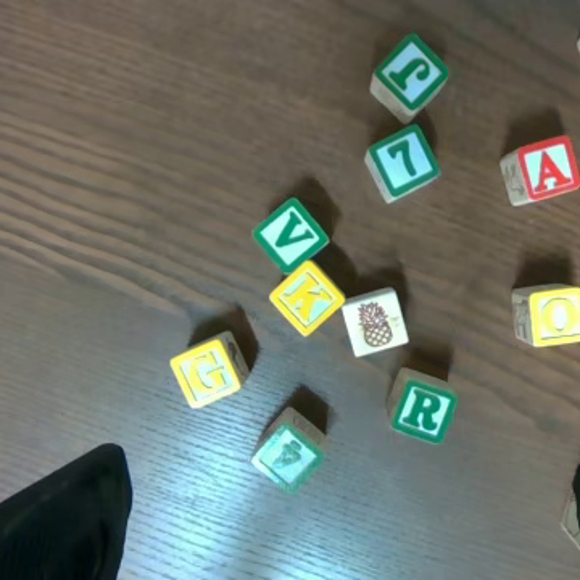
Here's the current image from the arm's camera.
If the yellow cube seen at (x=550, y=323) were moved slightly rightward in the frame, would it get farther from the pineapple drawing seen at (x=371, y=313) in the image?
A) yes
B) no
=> A
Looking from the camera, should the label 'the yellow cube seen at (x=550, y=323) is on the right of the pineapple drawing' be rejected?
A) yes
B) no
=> B
